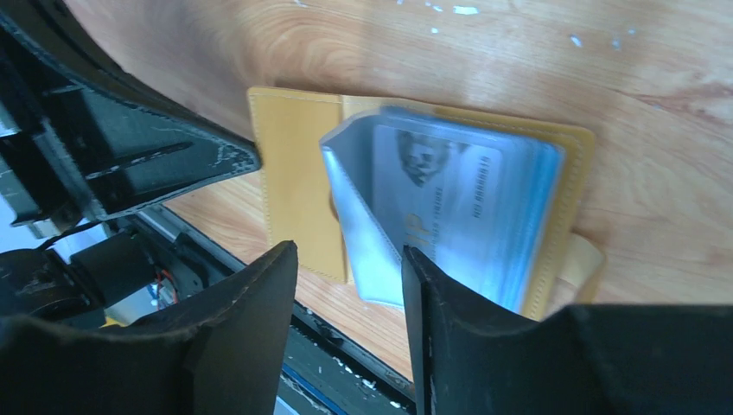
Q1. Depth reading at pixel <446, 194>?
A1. 151 millimeters

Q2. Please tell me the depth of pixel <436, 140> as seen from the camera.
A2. 145 millimeters

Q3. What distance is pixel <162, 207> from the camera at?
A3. 358 millimeters

